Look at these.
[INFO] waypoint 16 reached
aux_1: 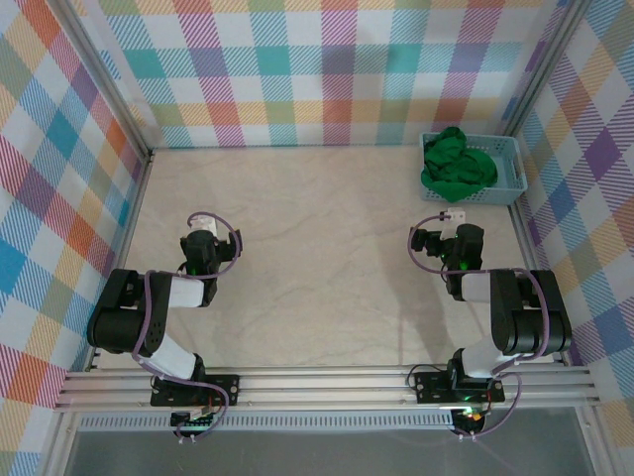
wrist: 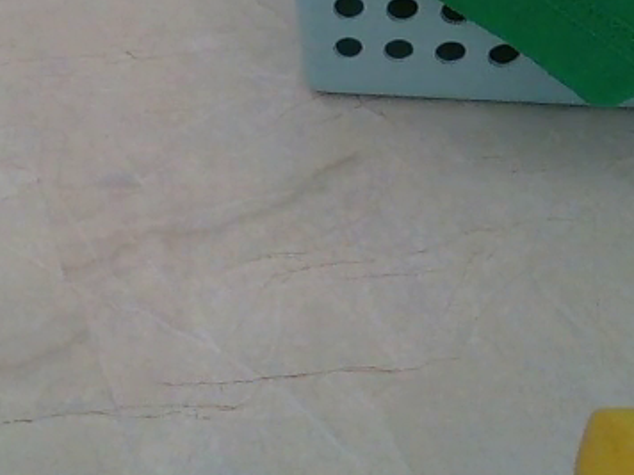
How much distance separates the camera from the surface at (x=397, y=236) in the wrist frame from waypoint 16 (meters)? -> 0.200
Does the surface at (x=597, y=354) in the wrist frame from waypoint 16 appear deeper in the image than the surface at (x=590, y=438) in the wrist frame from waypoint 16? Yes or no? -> yes
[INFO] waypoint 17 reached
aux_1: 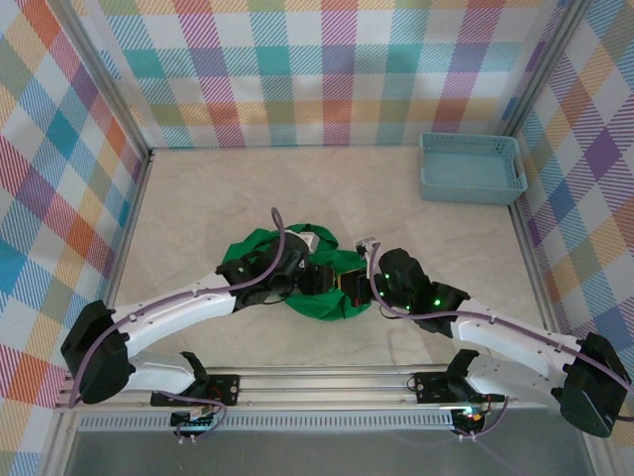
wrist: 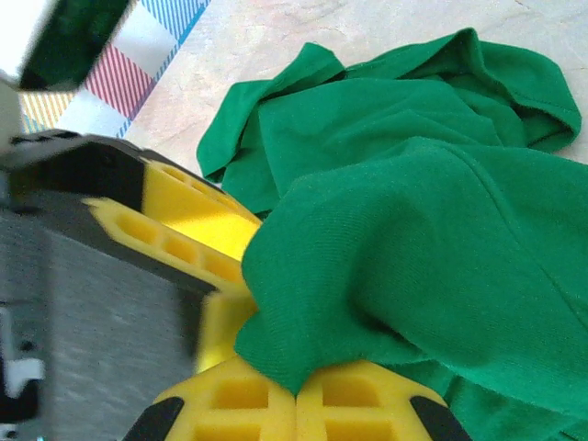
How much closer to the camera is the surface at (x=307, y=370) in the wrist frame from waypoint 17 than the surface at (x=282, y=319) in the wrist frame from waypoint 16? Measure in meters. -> 0.118
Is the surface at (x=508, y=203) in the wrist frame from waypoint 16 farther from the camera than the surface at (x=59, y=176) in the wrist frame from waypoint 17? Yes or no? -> yes
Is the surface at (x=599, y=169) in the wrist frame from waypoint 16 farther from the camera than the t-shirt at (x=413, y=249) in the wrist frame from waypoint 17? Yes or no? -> yes
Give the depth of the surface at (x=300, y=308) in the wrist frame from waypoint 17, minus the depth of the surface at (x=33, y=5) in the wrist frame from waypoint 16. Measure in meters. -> -0.199
